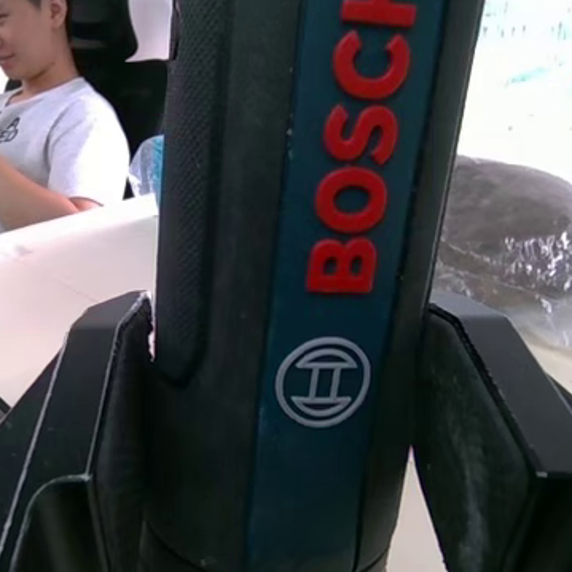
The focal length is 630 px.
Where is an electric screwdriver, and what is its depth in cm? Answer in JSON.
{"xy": [324, 29], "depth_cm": 6.1}
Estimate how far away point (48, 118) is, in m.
1.045
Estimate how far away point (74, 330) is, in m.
0.081
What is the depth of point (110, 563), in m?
0.064
